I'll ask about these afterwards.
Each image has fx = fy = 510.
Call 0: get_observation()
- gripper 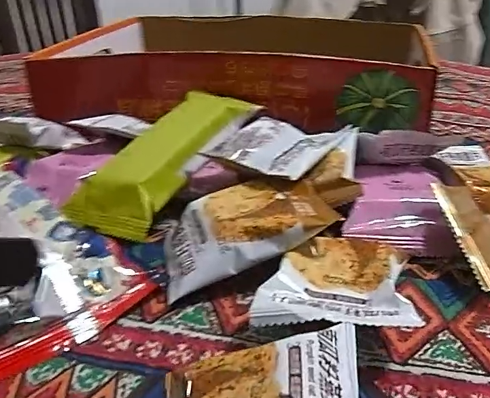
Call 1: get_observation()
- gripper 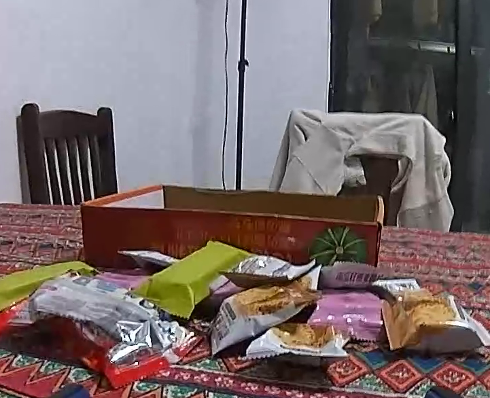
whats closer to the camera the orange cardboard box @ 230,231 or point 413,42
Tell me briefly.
The closer one is the orange cardboard box @ 230,231.

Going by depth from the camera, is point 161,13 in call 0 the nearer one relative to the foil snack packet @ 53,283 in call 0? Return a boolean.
false

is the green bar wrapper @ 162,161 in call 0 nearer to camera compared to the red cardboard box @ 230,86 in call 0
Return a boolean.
true

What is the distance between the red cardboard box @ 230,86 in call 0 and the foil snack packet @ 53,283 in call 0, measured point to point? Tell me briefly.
Approximately 205 millimetres.

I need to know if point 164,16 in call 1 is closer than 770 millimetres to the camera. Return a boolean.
false

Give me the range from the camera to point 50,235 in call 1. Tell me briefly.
Looks like 700 millimetres.

